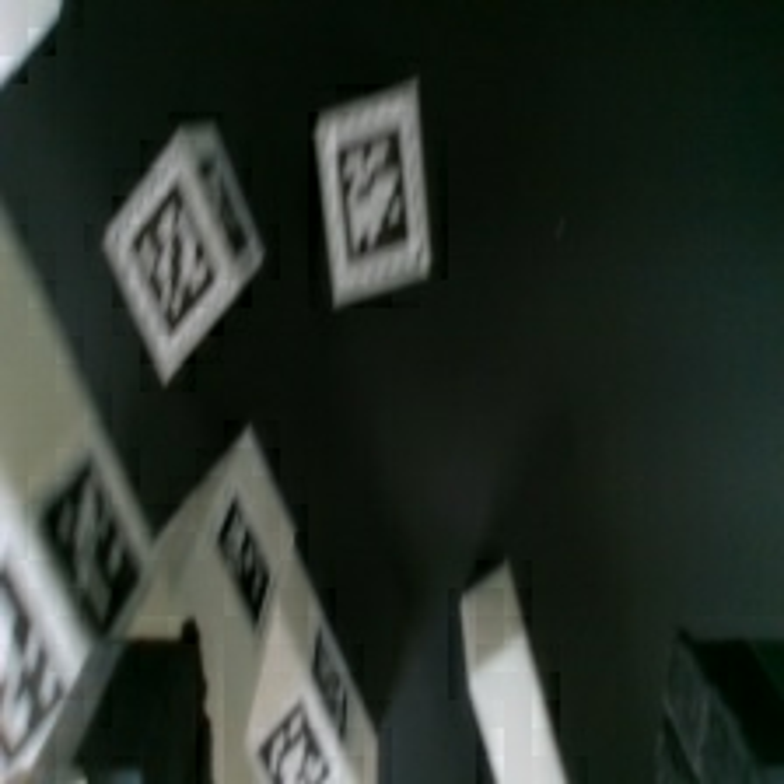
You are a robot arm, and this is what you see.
- Suppose the small tagged white cube near 372,173 is to be moved into the tagged white block near 512,719's column of the photo. Is the needed shift toward the left?
- no
- If the robot visits the small tagged white cube near 372,173 first and then the tagged white block near 512,719, which way does it travel between them, right or left?
- right
